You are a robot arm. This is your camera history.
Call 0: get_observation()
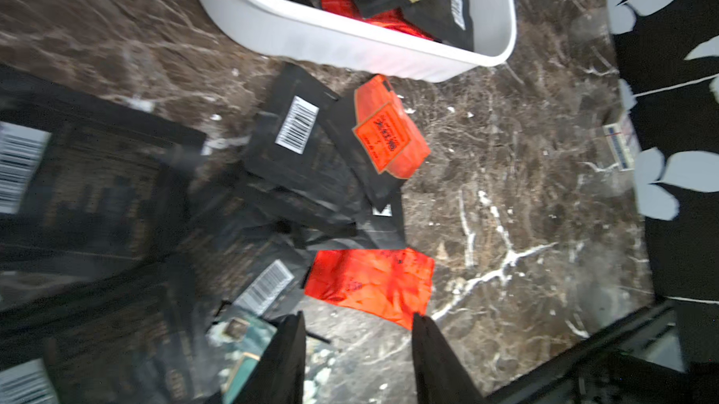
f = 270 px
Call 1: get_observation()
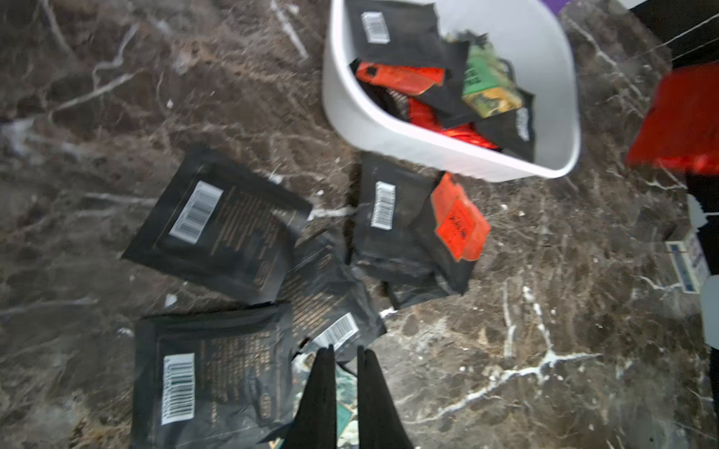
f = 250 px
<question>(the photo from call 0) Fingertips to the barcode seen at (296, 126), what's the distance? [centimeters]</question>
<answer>approx. 11.8 centimeters</answer>
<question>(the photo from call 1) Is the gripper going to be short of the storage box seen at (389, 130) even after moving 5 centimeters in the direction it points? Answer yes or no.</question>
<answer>yes</answer>
